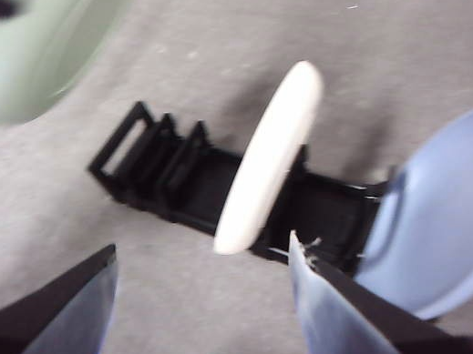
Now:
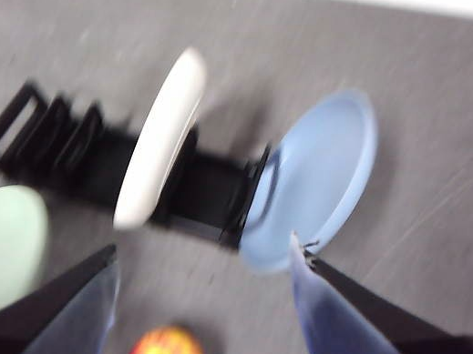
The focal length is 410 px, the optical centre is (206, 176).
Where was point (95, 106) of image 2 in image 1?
[199, 125]
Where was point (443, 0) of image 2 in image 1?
out of view
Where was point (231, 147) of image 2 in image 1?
[344, 169]
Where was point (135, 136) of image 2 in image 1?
[238, 156]
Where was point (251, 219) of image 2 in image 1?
[367, 254]
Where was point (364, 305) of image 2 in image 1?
on the gripper
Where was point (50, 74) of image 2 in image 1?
[158, 94]
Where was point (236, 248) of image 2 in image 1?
hidden
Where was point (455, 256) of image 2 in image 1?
out of view
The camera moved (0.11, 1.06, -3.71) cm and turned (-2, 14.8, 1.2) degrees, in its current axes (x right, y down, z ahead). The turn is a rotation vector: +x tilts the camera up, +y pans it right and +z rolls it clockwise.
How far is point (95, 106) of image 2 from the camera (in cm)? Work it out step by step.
In image 1: (199, 125)
Lens distortion: small
With the camera's turn undone = (199, 125) rotated by (2, -14.8, -1.2) degrees = (89, 109)
Parallax in x = 89 - 95 = -6 px, too small to triangulate
Depth by eye ≈ 50.9 cm
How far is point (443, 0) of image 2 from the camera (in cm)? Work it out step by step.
In image 1: out of view, so can't triangulate
Depth by eye ≈ 61.8 cm
